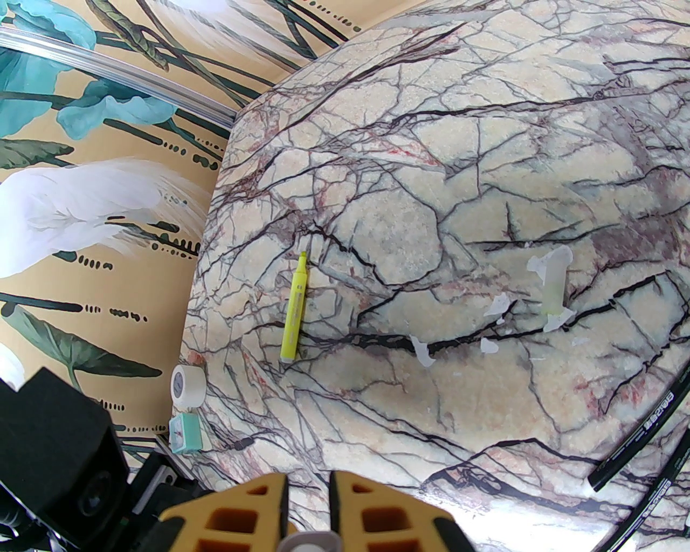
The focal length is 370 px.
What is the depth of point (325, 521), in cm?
29.4
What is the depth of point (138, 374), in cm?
64.9
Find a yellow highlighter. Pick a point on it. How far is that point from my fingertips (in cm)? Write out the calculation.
Where the fingertips would meet: at (319, 459), depth ≈ 9.0 cm
Yellow highlighter: at (296, 307), depth ≈ 38.7 cm
Forward = object depth - fingertip depth = 38.7 - 9.0 = 29.7 cm
Right of the fingertips ≈ -1.8 cm
Down from the fingertips ≈ -1.9 cm
Straight-line distance = √(forward² + right² + down²) = √(29.7² + (-1.8)² + (-1.9)²) = 29.8 cm
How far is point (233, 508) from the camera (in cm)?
6.7
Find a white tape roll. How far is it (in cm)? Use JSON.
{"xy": [187, 383], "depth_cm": 51.0}
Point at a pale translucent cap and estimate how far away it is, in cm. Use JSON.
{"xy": [552, 285], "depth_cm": 20.2}
